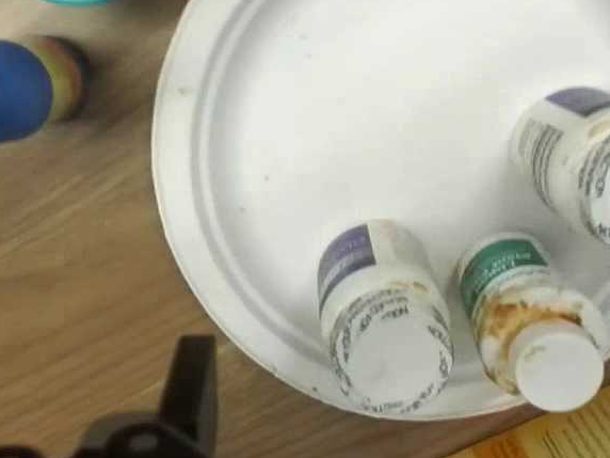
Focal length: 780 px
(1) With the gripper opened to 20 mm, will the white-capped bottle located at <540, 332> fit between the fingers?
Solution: No
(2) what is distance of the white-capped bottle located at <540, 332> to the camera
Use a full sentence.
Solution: From where the picture was taken, the white-capped bottle located at <540, 332> is about 0.247 m away.
